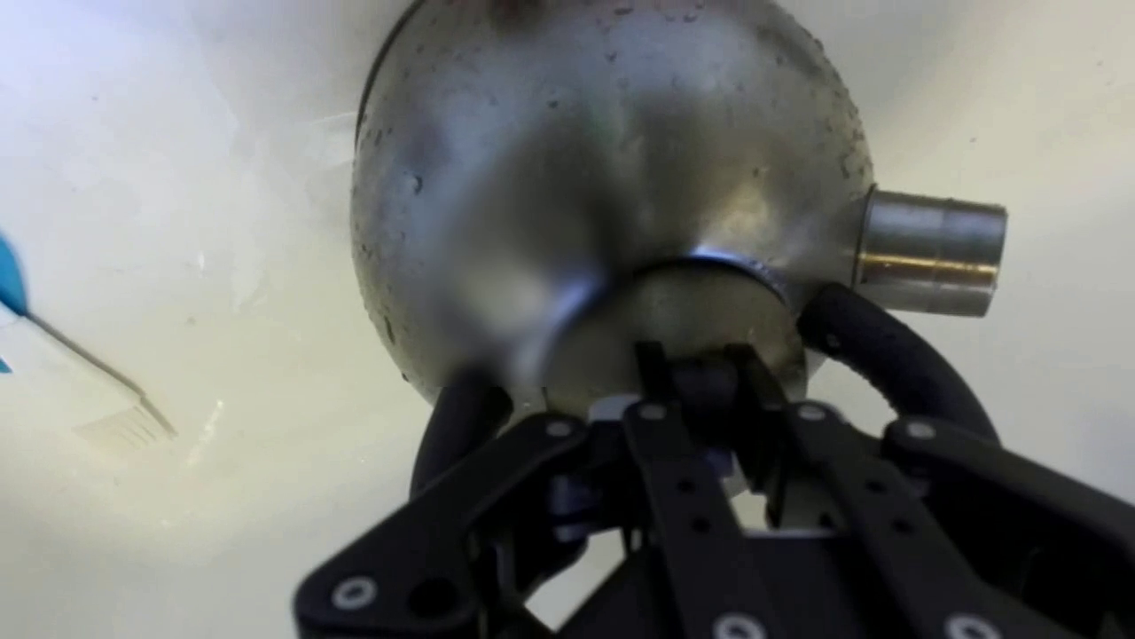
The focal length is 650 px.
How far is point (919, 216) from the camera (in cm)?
16.6
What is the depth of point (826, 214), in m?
0.160
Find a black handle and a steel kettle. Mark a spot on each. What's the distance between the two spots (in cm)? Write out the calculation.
Black handle: pixel (896, 364), depth ≈ 14.9 cm
Steel kettle: pixel (612, 160), depth ≈ 14.7 cm
Offset in the image plane ≈ 8.0 cm
Depth offset = 14.9 − 14.7 = 0.2 cm
Straight-line distance = √(offset in the image plane² + depth offset²) = √(8.0² + 0.2²) = 8.0 cm
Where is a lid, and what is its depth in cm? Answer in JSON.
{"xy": [683, 305], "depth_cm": 15.0}
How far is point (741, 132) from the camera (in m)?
0.148
